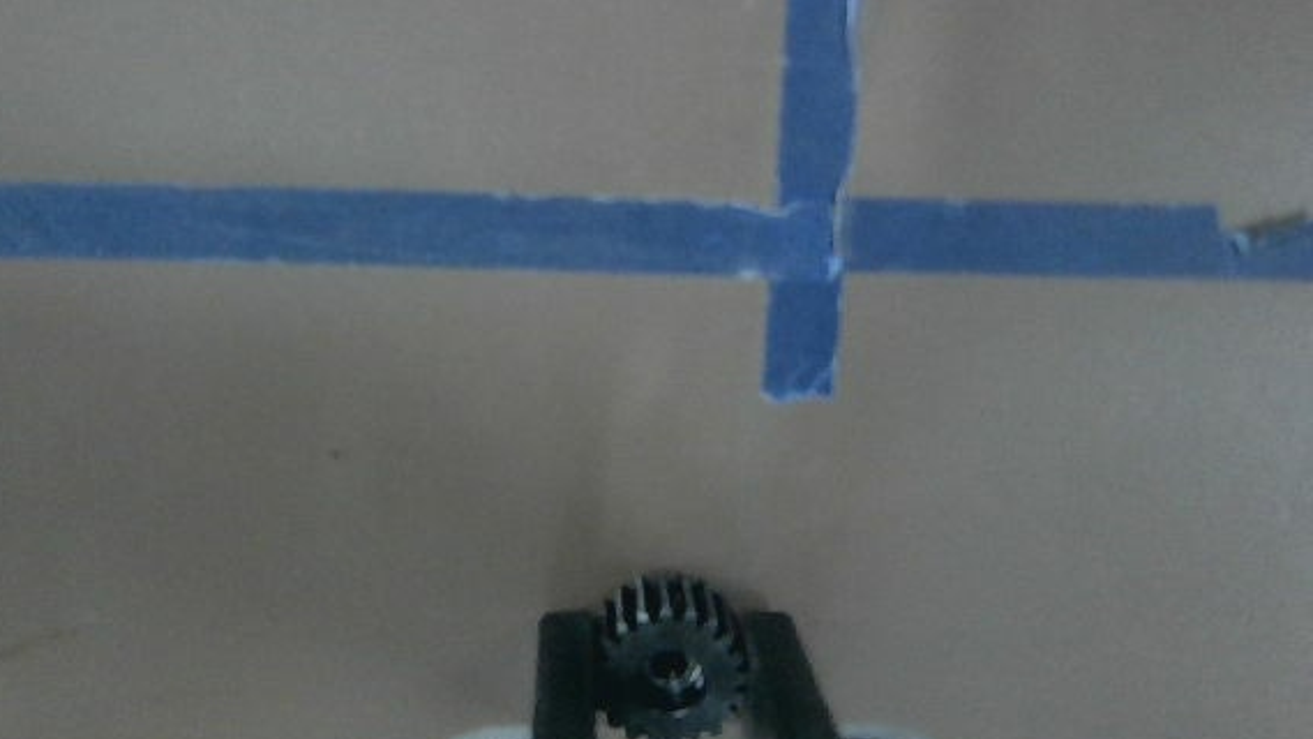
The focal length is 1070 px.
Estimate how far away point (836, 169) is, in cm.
14.0
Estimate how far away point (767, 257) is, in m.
0.14
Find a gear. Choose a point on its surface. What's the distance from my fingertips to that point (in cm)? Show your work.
Where the fingertips would meet: at (663, 681), depth ≈ 16.0 cm
Gear: at (674, 657), depth ≈ 14.4 cm
Ahead = object depth − fingertip depth = 14.4 − 16.0 = -1.6 cm
Right of the fingertips ≈ 0.0 cm
Down from the fingertips ≈ -0.9 cm
Distance = √(ahead² + right² + down²) = √((-1.6)² + 0.0² + (-0.9)²) = 1.8 cm
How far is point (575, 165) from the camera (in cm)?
13.9
